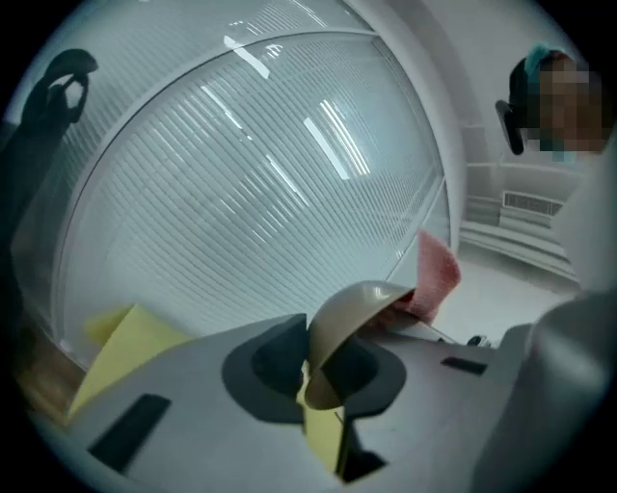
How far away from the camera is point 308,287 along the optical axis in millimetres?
508

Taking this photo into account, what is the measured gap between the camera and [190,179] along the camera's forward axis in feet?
0.904

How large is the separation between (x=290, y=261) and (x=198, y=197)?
0.312 m

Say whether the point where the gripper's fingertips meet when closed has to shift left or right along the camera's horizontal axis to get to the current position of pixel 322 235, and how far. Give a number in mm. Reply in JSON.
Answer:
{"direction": "right", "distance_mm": 37}

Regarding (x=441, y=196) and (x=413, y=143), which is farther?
(x=441, y=196)

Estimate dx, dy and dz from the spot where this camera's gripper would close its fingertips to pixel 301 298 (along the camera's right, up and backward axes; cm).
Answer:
(-3.5, -13.6, -39.5)

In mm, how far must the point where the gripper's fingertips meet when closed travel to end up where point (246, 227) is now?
327

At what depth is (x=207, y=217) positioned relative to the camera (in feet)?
1.041

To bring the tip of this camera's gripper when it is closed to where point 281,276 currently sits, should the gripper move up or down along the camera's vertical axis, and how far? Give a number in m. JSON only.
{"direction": "down", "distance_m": 0.046}

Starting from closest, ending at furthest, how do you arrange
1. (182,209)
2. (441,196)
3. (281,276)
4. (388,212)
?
(182,209) < (281,276) < (388,212) < (441,196)

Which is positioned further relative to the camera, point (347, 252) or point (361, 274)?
point (361, 274)

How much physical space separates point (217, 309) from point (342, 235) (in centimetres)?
48.3

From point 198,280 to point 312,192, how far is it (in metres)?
0.419

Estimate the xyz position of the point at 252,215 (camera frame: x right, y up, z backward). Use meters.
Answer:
(-0.150, 0.081, -0.366)

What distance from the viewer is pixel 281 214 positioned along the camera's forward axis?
40.1 cm

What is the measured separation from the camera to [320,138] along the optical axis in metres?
0.390

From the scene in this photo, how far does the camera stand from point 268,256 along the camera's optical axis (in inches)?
16.34

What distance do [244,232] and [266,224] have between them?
63 mm

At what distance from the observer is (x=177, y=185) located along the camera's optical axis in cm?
26.4

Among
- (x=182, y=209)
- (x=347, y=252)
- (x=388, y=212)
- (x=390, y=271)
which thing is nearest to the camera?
(x=182, y=209)

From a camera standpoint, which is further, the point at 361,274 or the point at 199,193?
the point at 361,274

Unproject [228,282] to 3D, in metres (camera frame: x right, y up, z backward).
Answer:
(-0.228, -0.106, -0.379)

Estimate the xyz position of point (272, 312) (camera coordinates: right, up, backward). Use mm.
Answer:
(-125, -230, -465)

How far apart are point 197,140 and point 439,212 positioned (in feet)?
4.562

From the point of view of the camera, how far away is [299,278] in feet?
1.577

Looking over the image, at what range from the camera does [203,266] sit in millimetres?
339

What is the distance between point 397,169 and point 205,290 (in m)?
0.895
